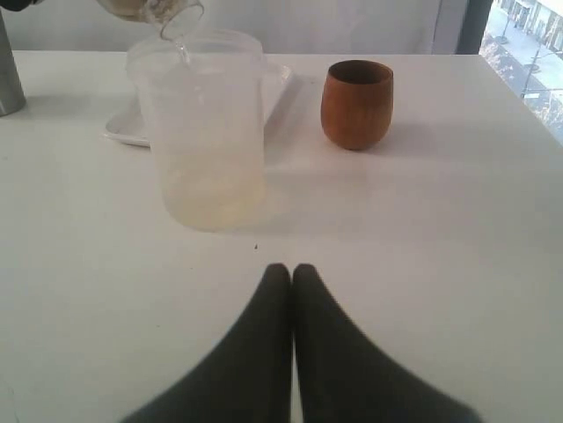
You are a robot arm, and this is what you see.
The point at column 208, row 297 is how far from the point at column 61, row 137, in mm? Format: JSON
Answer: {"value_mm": 308}
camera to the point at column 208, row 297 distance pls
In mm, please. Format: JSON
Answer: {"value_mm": 314}
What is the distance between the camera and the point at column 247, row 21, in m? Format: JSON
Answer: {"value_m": 0.73}
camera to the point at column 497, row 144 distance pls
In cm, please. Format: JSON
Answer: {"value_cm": 48}
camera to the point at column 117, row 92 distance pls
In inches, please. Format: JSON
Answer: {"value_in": 24}
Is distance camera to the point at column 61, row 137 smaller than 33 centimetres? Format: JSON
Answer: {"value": false}
